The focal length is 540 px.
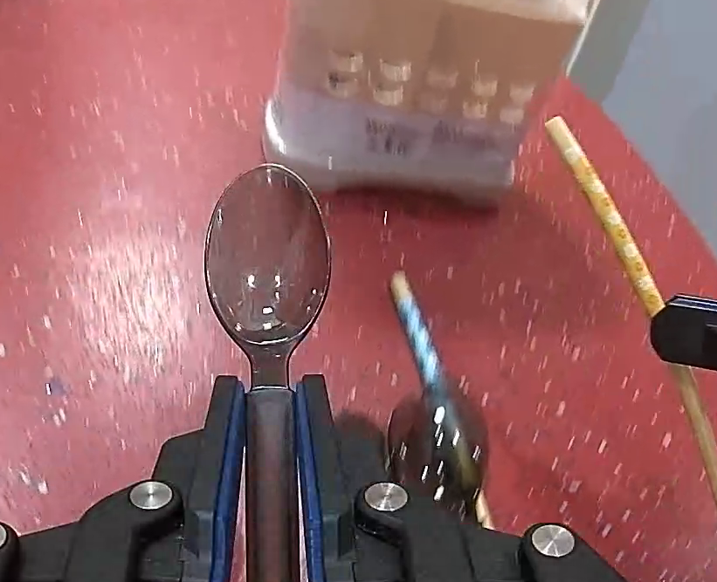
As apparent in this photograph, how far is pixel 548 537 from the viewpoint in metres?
0.073

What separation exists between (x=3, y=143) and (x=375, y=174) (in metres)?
0.224

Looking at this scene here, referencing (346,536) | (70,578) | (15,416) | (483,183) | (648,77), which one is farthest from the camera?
(648,77)

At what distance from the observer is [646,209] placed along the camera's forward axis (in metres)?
0.383

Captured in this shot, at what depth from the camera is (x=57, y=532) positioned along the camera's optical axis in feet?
0.229

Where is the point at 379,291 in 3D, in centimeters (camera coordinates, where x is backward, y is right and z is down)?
(-26.2, 1.0, 0.0)

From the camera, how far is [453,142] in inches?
11.35

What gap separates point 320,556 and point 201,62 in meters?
0.378

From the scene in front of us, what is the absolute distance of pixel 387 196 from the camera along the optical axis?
31.1 centimetres

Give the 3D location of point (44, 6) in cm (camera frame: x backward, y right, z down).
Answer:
(-39.4, -29.0, -27.1)

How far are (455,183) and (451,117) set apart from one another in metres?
0.046

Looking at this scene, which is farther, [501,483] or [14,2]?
[14,2]

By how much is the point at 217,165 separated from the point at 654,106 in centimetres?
58.7

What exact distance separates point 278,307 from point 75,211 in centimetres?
17.4

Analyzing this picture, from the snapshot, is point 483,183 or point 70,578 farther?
point 483,183

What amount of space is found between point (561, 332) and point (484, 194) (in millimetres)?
98

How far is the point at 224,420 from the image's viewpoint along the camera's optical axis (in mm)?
103

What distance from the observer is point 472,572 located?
2.65 inches

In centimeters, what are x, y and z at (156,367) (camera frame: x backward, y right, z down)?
(-20.5, -8.0, 3.2)

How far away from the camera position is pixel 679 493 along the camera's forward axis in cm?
22.6

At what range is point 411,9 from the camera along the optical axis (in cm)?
22.0

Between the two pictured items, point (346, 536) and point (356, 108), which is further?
point (356, 108)

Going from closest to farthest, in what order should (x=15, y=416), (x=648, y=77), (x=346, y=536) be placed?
(x=346, y=536)
(x=15, y=416)
(x=648, y=77)
